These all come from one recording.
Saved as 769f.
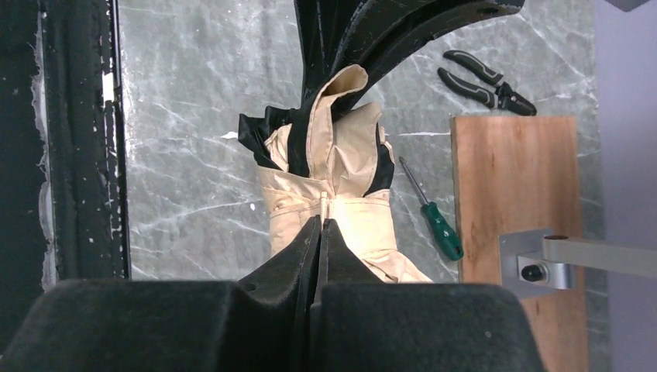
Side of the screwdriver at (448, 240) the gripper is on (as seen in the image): left
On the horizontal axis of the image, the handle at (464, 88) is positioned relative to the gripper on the right.
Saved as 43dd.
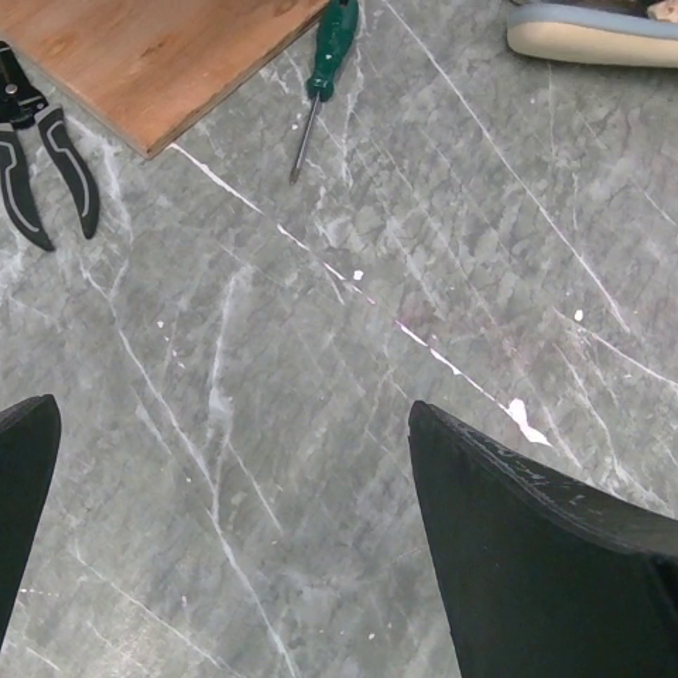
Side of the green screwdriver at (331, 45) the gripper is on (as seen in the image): left
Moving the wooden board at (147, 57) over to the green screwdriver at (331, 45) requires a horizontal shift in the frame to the right.
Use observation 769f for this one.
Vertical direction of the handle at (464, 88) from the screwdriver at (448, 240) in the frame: up
